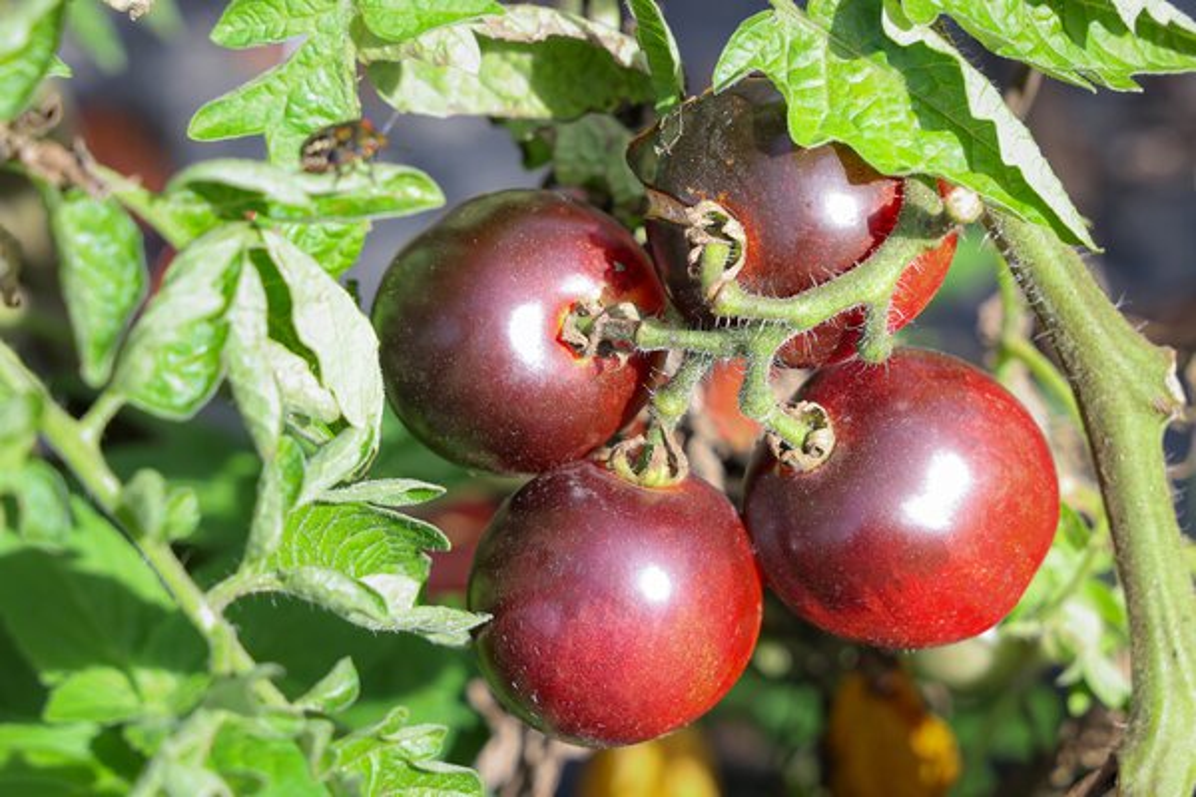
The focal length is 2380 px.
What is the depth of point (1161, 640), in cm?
37.4
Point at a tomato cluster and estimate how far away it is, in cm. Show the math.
Location: (678, 546)
Edge pixels: (373, 313), (1031, 570)
Apparent size = sqrt((1031 - 373)**2 + (570 - 313)**2) = 706 px
Real size ~ 10.9 cm
Distance from the camera = focal length * real size / apparent size = 2380 * 10.9 / 706 = 36.7 cm
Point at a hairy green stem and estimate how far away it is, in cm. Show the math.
Location: (858, 279)
Edge pixels: (716, 313), (949, 220)
Apparent size = sqrt((949 - 716)**2 + (313 - 220)**2) = 251 px
Real size ~ 3.7 cm
Distance from the camera = focal length * real size / apparent size = 2380 * 3.7 / 251 = 35.1 cm
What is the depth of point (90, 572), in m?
0.414
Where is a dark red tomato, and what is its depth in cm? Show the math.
Location: (778, 210)
Edge pixels: (662, 126), (913, 313)
Apparent size = sqrt((913 - 662)**2 + (313 - 126)**2) = 313 px
Real size ~ 4.7 cm
Distance from the camera = focal length * real size / apparent size = 2380 * 4.7 / 313 = 35.7 cm
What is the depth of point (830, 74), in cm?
34.8
